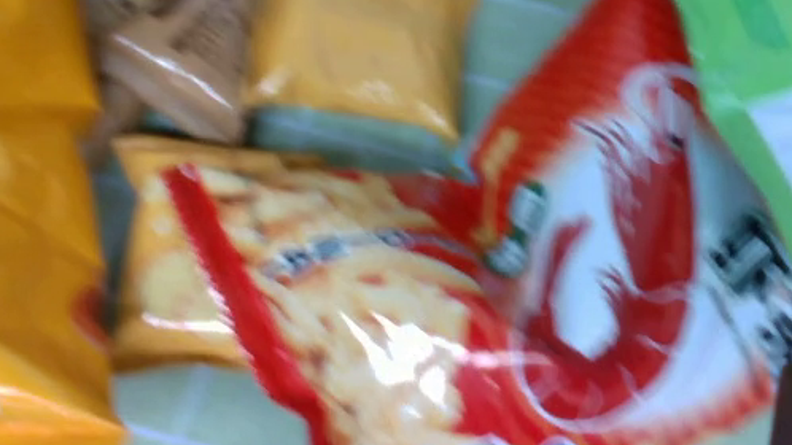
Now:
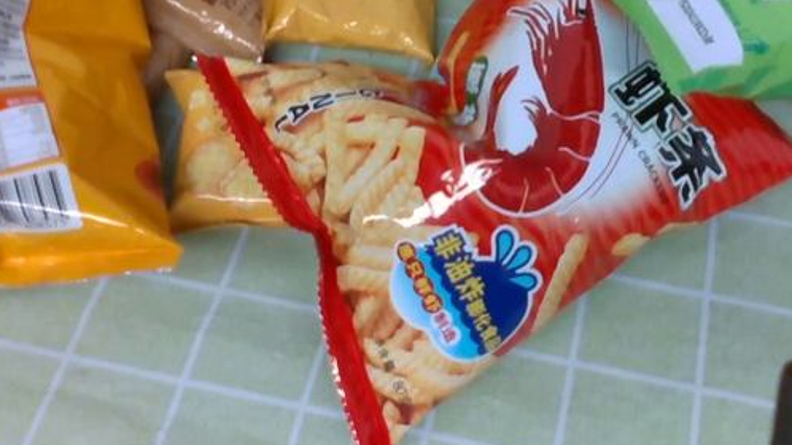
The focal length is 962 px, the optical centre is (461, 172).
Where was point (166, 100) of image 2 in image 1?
[112, 168]
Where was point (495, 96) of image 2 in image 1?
[555, 252]
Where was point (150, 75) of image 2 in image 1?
[94, 142]
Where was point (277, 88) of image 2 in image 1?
[269, 221]
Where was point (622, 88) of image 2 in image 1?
[719, 249]
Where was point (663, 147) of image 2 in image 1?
[763, 325]
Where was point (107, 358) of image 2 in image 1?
out of view
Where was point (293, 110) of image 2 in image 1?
[290, 257]
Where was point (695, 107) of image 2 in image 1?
out of view
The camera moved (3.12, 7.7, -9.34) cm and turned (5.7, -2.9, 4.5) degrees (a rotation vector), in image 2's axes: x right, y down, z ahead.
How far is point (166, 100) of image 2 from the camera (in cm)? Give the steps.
Match in image 1: (112, 168)
Lens distortion: small
Corrected for the turn = (112, 168) rotated by (-5.7, 2.9, -4.5) degrees = (169, 288)
Parallax in y = 288 - 100 = 188 px
Pixels from centre = 288 - 172 = 116 px
Depth = (focal length * move down - pixels from centre * move ahead) / parallax = (962 * 7.7 - 116 * (-9.34)) / 188 = (7407.4 - (-1083.44)) / 188 = 8490.84 / 188 = 45.2 cm
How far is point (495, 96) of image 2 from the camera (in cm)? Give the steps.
Match in image 1: (555, 252)
Lens distortion: small
Corrected for the turn = (555, 252) rotated by (-5.7, 2.9, -4.5) degrees = (616, 340)
Parallax in y = 340 - 96 = 244 px
Pixels from centre = 340 - 172 = 168 px
Depth = (focal length * move down - pixels from centre * move ahead) / parallax = (962 * 7.7 - 168 * (-9.34)) / 244 = (7407.4 - (-1569.12)) / 244 = 8976.52 / 244 = 36.8 cm
